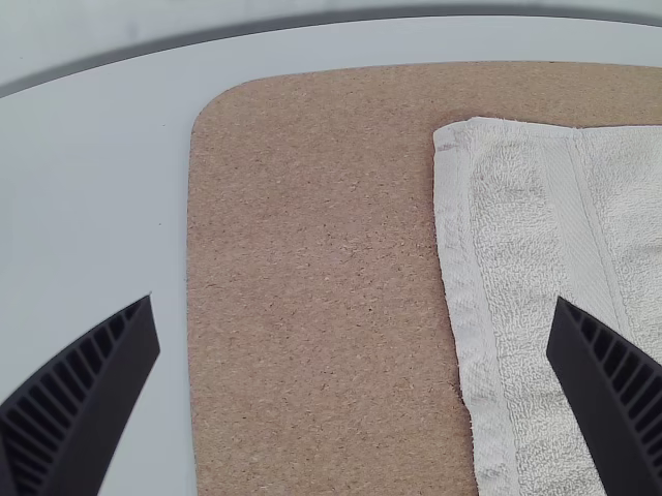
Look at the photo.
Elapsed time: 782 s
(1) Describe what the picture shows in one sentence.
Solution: Between two dark ridged gripper fingers, a white towel lies on a brown, speckled cork-like mat on a white surface.
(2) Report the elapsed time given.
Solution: 782 s
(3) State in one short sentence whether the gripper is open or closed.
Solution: The gripper is open.
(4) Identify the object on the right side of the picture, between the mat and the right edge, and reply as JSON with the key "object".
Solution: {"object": "white towel"}
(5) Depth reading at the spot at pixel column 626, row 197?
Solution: 27.8 centimeters
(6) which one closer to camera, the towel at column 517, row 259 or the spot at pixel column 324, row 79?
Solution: the towel at column 517, row 259
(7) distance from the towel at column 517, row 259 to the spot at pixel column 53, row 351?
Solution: 23.3 centimeters
